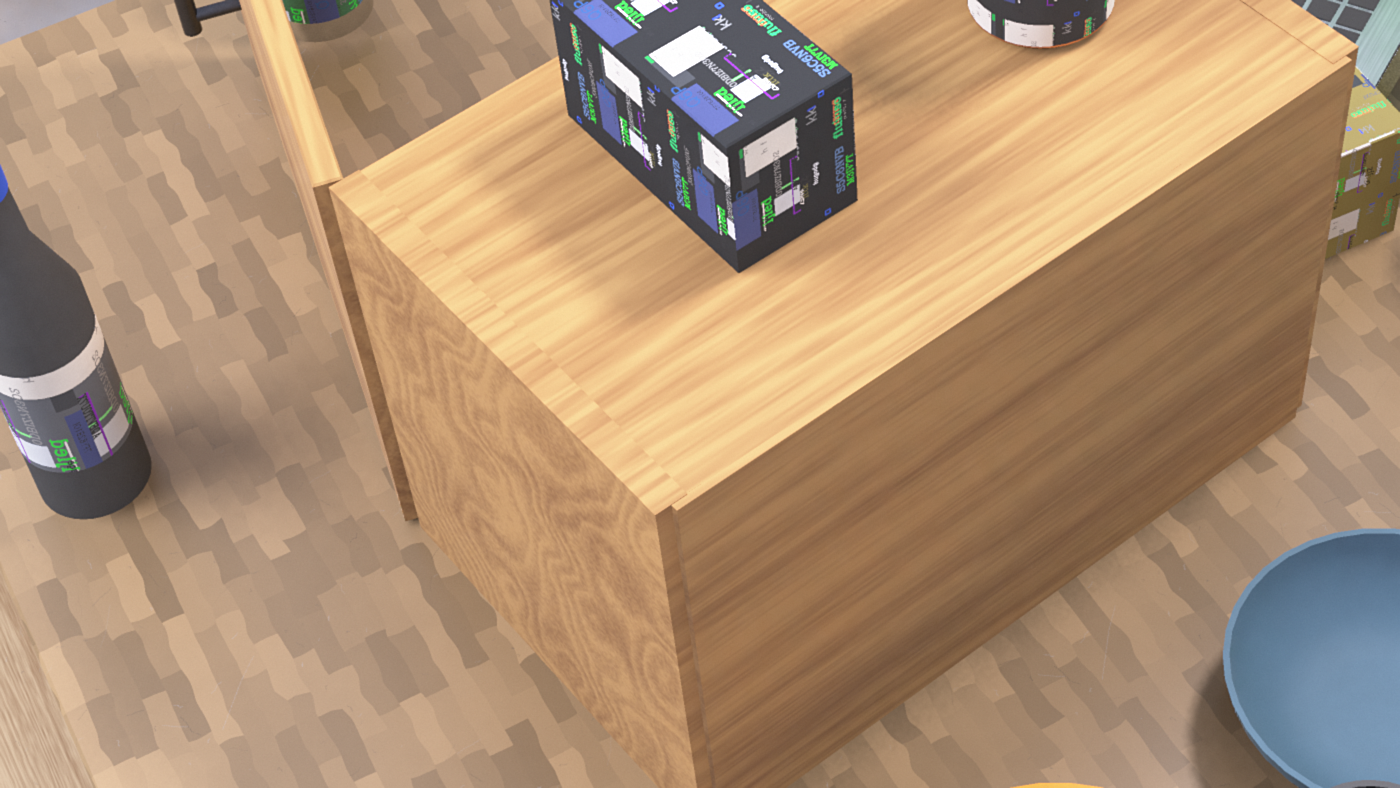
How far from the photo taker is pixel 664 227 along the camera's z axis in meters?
1.101

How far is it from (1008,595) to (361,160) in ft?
1.605

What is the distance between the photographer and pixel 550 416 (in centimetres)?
104.6

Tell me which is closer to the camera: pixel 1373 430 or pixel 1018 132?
pixel 1018 132

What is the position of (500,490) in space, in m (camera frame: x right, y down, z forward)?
(-0.090, 0.043, 1.165)

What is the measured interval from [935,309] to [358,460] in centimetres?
41.0

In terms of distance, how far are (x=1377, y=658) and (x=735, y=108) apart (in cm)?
43.2

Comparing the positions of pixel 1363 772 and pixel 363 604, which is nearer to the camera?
pixel 1363 772

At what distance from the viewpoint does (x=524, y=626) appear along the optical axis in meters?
1.259

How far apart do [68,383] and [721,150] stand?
409 millimetres

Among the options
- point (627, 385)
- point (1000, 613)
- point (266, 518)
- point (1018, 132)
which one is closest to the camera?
point (627, 385)

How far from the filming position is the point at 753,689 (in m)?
1.131

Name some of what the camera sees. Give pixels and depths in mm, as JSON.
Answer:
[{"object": "box", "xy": [714, 114], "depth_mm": 1034}]

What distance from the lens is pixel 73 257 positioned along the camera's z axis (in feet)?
4.808

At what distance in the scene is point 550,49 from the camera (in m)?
1.544

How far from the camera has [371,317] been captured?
46.75 inches

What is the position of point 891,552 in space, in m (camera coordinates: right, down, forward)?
(0.084, 0.070, 1.136)

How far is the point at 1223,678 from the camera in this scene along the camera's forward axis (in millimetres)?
1229
